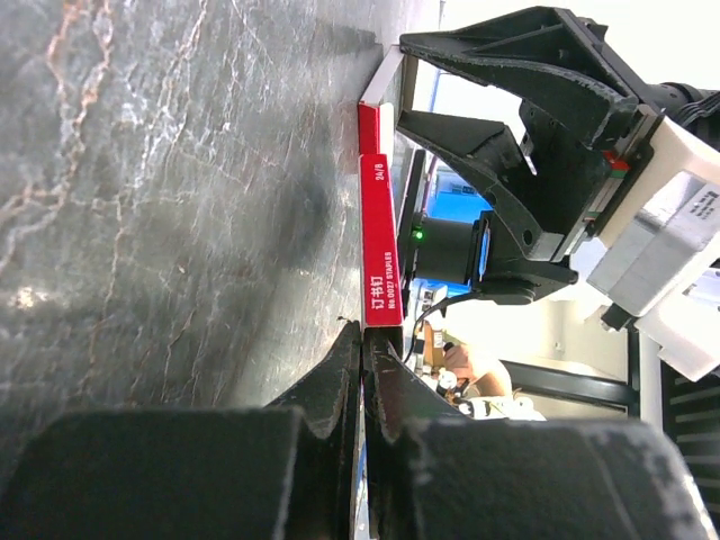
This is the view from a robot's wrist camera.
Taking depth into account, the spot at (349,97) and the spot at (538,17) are 12 cm apart.
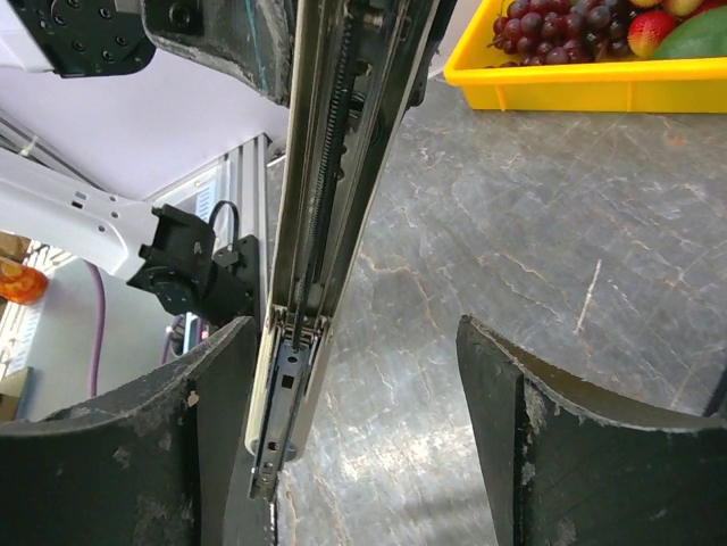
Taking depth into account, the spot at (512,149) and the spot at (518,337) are 21 cm apart.
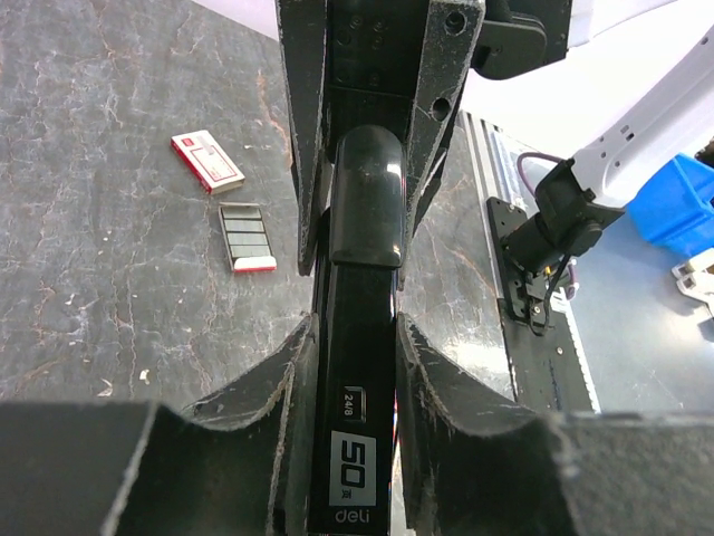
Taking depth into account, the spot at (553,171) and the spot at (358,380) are 45 cm apart.
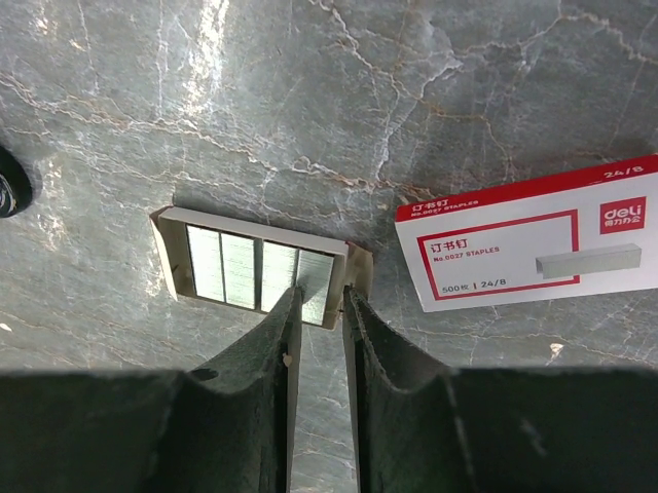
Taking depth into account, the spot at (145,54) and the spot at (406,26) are 7 cm apart.
